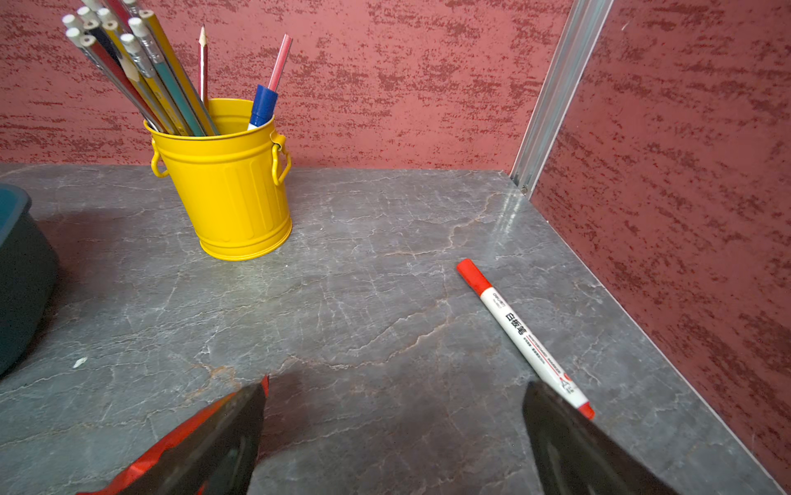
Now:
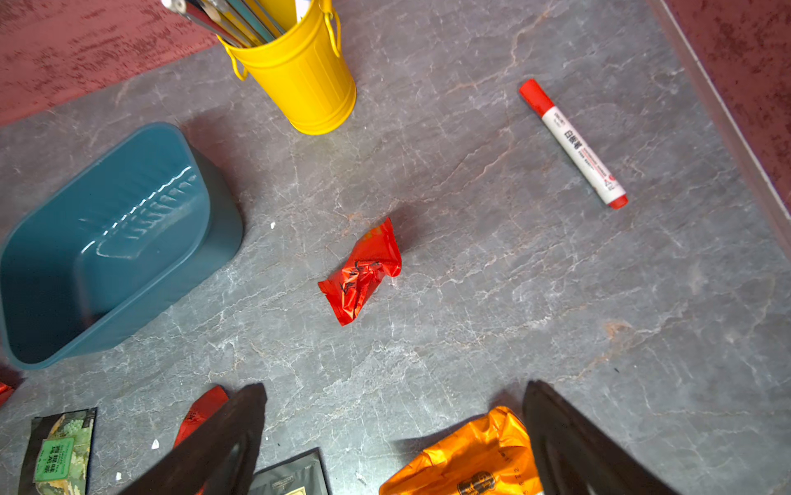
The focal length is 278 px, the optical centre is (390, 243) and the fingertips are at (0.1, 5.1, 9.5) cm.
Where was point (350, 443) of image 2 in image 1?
out of view
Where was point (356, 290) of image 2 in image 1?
out of view
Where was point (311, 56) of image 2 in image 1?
[243, 170]
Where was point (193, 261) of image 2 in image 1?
out of view
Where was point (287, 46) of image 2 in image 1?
[217, 148]
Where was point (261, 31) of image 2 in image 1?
[192, 123]
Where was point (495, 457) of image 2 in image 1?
out of view
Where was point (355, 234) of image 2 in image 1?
[210, 401]
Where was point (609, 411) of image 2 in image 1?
out of view
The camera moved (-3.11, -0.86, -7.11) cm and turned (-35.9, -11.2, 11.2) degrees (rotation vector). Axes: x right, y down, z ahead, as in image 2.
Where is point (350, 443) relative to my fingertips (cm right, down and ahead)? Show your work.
Same point in image 1: out of view, so can't triangulate
Depth ~ 25.3 cm
Right of the camera ~ -3.7 cm
Down from the camera ~ 17.0 cm
From the fingertips = (right, down, depth) - fingertips = (-3.7, 17.0, 25.3) - (0.1, 5.1, 9.5) = (-3.8, 11.9, 15.8) cm
Is that point where the fingertips would close? no
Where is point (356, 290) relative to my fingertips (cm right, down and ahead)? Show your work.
Same point in image 1: out of view, so can't triangulate
Depth ~ 25.7 cm
Right of the camera ~ -3.1 cm
Down from the camera ~ 4.1 cm
From the fingertips = (right, down, depth) - fingertips = (-3.1, 4.1, 25.7) - (0.1, 5.1, 9.5) = (-3.2, -1.0, 16.2) cm
Is that point where the fingertips would close? no
